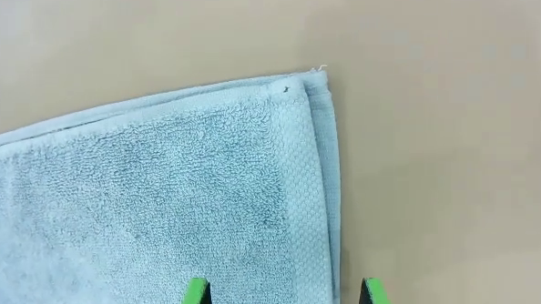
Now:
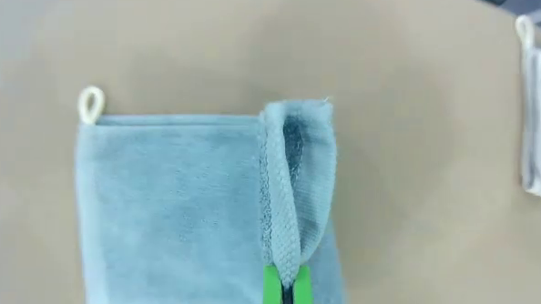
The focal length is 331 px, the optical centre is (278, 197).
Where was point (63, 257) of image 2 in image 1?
[1, 299]
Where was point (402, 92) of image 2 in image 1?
[416, 30]
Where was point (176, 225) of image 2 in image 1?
[82, 274]
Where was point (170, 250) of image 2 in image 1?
out of view
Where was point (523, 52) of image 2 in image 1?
out of view
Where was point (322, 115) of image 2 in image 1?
moved
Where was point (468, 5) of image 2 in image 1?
out of view
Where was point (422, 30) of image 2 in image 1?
out of view
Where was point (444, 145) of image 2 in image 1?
[507, 124]
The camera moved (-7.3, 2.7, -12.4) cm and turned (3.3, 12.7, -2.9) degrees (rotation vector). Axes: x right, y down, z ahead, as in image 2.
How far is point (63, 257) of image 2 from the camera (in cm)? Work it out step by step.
Same point in image 1: (1, 299)
Lens distortion: too large to triangulate
Depth ≈ 25.9 cm
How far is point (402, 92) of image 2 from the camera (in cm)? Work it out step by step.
Same point in image 1: (416, 30)
Lens distortion: too large to triangulate
Depth ≈ 27.1 cm
